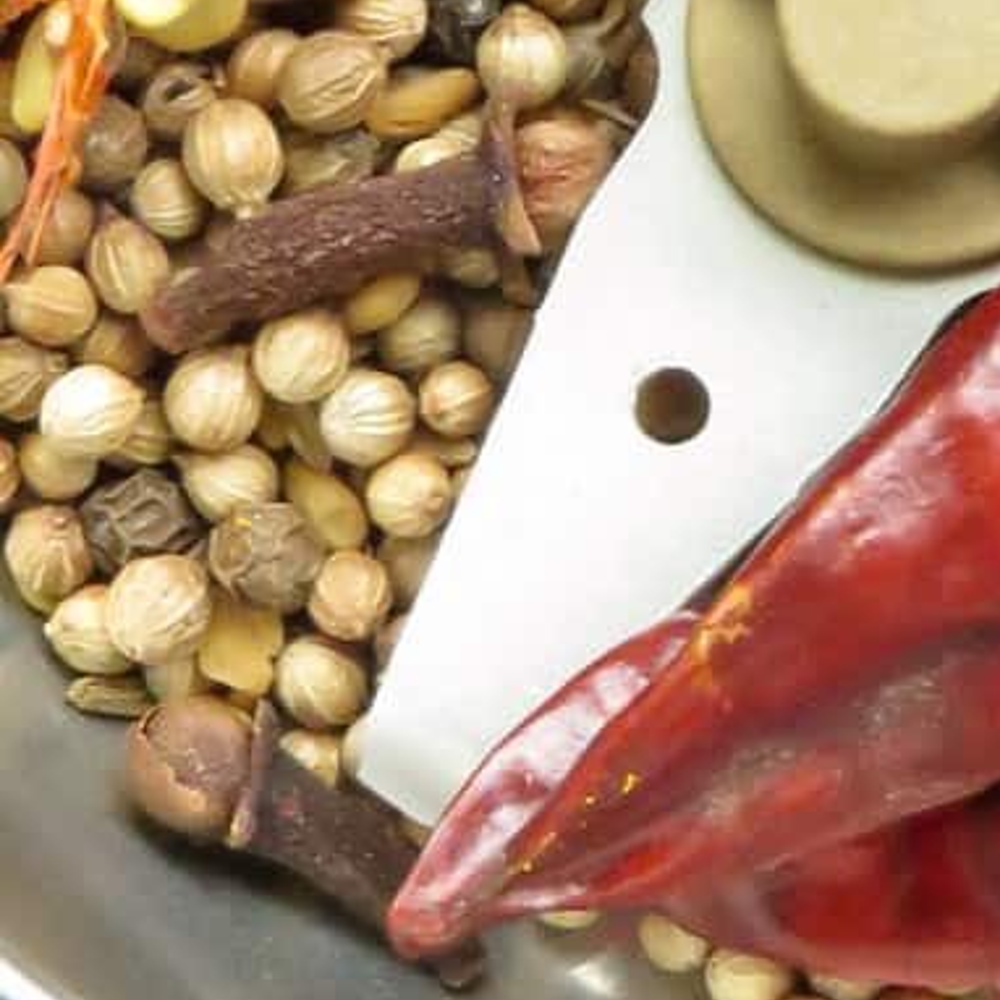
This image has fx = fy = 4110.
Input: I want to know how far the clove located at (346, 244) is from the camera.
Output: Roughly 16 cm
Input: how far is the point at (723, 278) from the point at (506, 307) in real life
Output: Roughly 1 cm
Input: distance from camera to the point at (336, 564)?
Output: Roughly 16 cm
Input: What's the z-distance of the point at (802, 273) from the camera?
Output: Roughly 16 cm
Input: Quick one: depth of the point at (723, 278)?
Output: Roughly 16 cm
